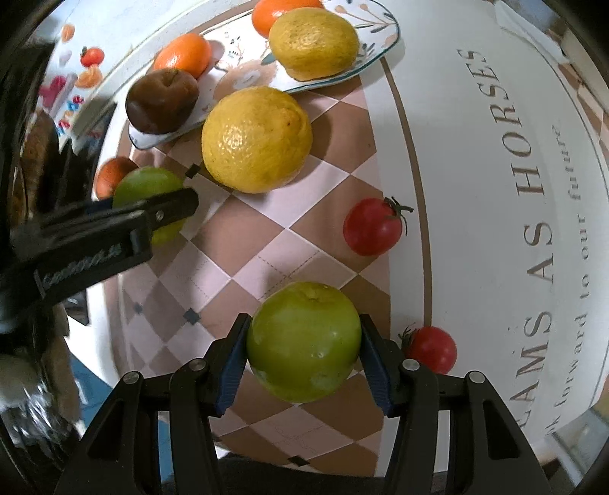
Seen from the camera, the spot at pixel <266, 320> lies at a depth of 9.4cm.
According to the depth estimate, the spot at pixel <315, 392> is 8.9cm from the camera.
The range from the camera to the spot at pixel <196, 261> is 16.6cm.
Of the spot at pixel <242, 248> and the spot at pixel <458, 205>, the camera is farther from the spot at pixel <242, 248>.
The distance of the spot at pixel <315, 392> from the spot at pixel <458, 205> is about 12.5cm.
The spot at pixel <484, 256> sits 10.8cm from the camera.
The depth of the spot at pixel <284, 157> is 10.4cm.
